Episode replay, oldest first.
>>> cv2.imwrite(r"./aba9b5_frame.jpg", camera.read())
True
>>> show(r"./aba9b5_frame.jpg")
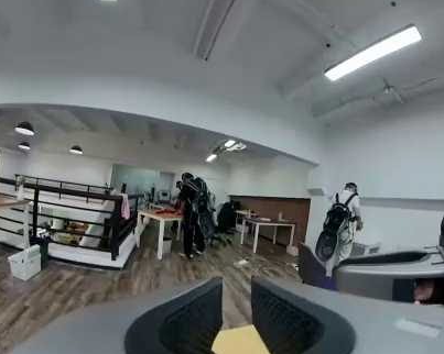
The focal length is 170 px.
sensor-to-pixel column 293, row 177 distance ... 4.40 m
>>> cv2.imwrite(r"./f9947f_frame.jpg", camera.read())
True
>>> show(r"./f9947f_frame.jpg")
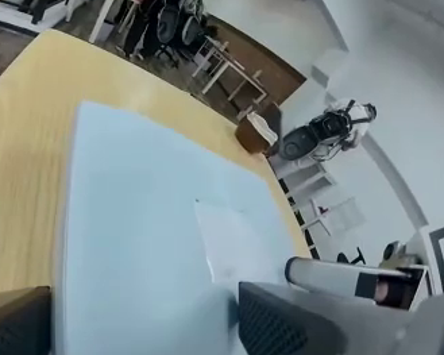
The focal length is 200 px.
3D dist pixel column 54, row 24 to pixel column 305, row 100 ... 3.80 m
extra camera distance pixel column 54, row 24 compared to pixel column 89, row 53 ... 1.29 m
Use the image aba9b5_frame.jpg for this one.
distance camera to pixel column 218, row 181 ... 6.71 m
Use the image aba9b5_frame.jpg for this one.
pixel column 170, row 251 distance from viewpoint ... 3.03 m
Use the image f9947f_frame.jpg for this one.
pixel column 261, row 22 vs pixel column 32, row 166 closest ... pixel column 32, row 166
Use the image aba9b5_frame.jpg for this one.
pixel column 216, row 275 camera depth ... 2.25 m
